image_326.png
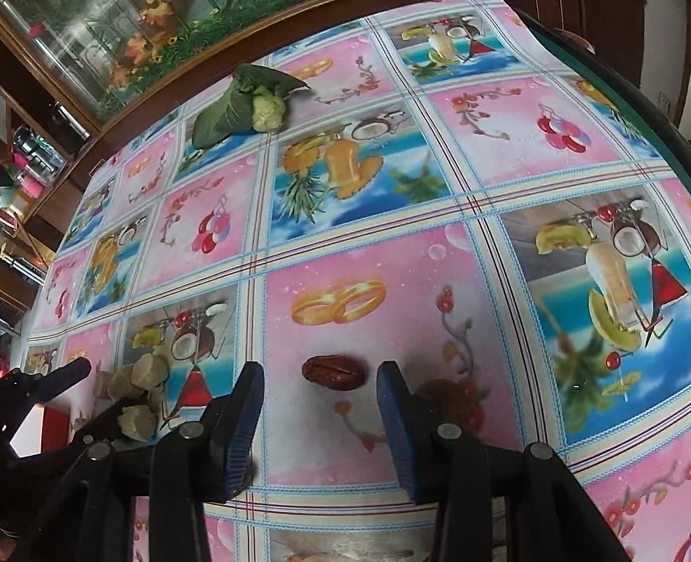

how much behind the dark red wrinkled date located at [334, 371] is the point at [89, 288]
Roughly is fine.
6 inches
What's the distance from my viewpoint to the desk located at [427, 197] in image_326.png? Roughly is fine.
7 inches
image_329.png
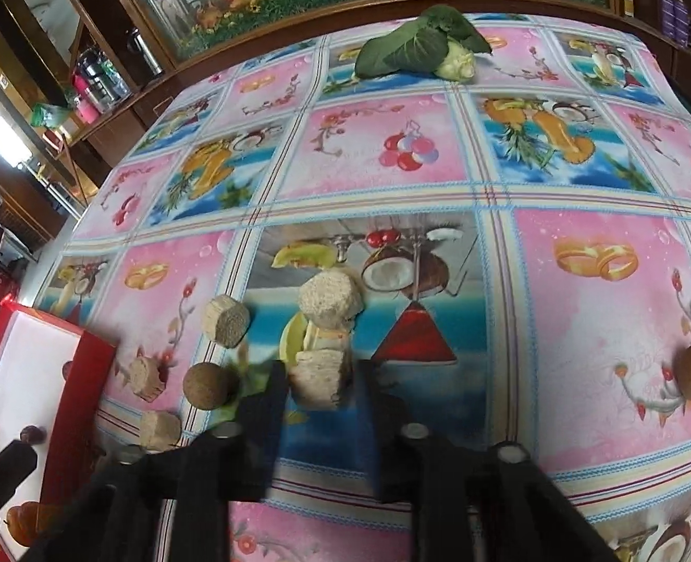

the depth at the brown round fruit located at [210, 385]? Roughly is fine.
5 inches
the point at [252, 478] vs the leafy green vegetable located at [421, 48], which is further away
The leafy green vegetable located at [421, 48]
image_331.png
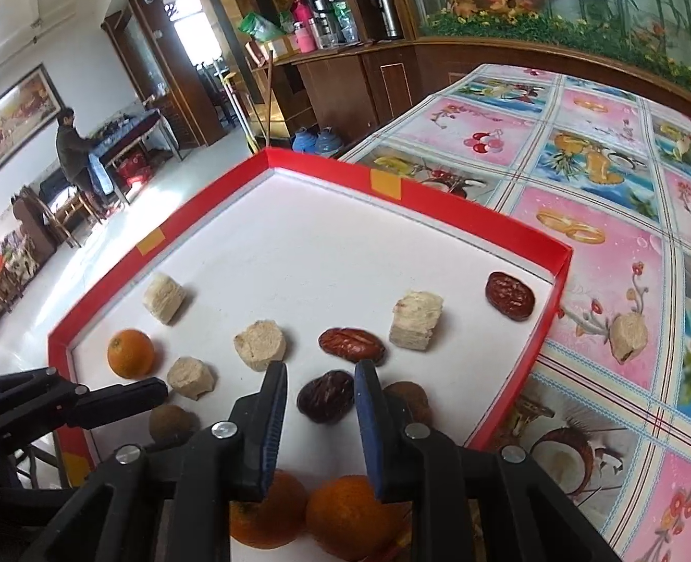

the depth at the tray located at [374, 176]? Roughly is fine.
8 inches
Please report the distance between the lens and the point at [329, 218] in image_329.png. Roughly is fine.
7 inches
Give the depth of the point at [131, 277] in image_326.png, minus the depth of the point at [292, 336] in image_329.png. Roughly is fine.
4 inches
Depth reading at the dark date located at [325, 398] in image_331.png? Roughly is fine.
5 inches
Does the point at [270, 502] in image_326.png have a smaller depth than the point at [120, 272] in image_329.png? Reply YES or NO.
YES
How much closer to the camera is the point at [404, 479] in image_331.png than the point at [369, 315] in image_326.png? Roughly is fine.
4 inches
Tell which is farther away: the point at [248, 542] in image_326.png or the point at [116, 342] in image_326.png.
The point at [116, 342] in image_326.png
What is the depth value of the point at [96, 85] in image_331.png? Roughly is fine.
107 inches
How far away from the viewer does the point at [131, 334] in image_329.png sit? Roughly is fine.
7 inches
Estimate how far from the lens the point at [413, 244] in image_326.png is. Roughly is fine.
7 inches
